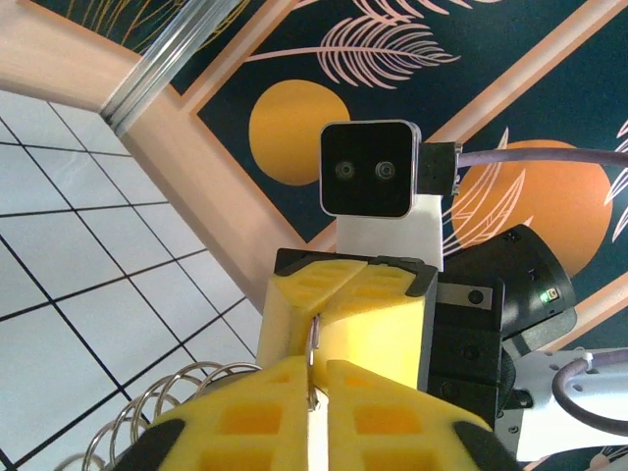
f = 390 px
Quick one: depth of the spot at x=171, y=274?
20.1 inches
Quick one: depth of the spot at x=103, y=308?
15.3 inches
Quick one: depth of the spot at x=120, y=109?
27.6 inches
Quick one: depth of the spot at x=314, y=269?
5.5 inches
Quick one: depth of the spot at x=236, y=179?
27.5 inches
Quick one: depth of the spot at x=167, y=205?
24.6 inches
